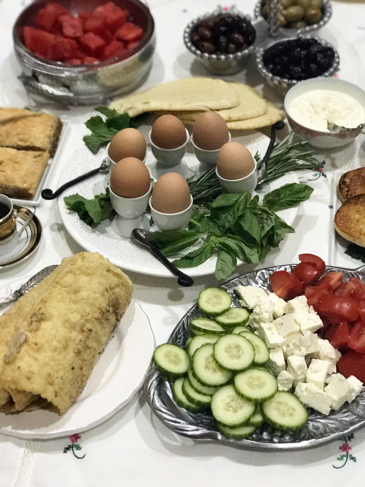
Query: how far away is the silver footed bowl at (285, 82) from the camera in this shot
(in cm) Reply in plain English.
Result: It's 87.4 cm away.
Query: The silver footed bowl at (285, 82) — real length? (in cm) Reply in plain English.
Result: My estimate is 10.9 cm.
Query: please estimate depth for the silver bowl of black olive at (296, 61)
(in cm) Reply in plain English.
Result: It's about 88.1 cm away.
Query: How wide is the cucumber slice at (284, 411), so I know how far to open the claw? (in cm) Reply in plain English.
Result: 4.2 cm
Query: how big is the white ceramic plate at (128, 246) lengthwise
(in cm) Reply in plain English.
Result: I'd say 26.6 cm.
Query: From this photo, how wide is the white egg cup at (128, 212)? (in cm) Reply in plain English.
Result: I'd estimate 4.1 cm.
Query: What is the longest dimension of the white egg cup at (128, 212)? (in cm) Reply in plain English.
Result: About 6.7 cm.
